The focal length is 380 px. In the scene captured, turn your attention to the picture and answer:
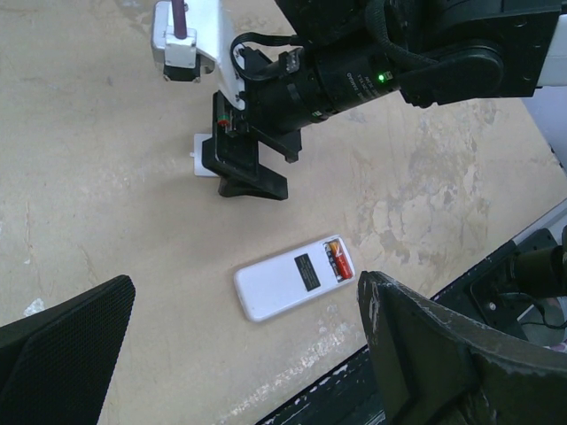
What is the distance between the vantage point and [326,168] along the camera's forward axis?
1.518 ft

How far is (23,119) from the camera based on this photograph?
0.345 m

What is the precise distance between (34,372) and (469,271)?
1.705ft

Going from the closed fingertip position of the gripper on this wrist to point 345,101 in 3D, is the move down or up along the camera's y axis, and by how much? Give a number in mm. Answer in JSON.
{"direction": "up", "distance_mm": 107}

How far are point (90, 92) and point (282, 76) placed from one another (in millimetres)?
216

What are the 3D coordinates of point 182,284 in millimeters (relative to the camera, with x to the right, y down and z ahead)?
(-97, 69, 358)

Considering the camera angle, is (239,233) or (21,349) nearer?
(21,349)

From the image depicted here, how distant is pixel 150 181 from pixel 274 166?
13.8 cm

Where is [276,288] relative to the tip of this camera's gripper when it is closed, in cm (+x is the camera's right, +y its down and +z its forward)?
(0.6, 4.9, 22.8)

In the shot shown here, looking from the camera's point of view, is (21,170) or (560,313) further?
(560,313)

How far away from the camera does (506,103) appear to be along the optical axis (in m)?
0.645

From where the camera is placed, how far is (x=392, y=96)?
54.3 centimetres

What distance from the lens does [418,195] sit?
508 millimetres

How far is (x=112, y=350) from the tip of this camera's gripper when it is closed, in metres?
0.054

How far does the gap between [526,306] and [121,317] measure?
0.549 m

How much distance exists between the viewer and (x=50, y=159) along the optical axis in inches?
13.55

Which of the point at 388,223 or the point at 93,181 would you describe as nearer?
the point at 93,181

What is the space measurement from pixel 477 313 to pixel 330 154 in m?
0.275

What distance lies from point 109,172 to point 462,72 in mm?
309

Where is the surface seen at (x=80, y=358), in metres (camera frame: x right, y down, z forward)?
(-0.057, 0.041, 0.103)

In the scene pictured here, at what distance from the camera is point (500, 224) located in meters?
0.554

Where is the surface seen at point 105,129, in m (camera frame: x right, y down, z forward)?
(-0.177, -0.082, 0.372)

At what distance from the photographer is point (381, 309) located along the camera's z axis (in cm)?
13.1

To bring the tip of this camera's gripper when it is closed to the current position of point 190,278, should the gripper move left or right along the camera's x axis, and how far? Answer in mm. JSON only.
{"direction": "left", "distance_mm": 76}

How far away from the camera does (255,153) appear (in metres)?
0.317

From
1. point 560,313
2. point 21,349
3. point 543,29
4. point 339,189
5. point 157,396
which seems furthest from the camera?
point 560,313

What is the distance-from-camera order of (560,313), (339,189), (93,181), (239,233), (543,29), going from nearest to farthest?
(543,29), (93,181), (239,233), (339,189), (560,313)
